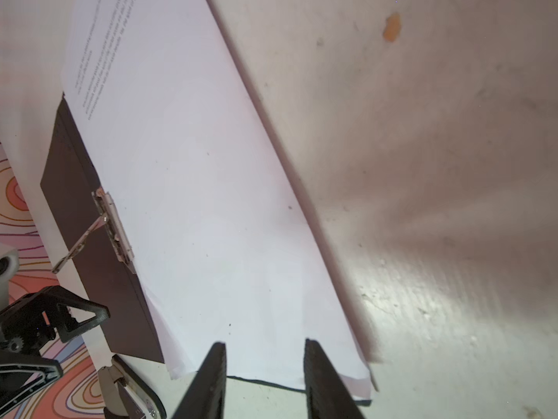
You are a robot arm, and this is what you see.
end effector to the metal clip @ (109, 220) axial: 19 cm
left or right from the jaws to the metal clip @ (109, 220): Left
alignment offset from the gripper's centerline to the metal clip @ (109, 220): Left by 16 cm, then down by 5 cm
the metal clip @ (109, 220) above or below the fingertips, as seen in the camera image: Above
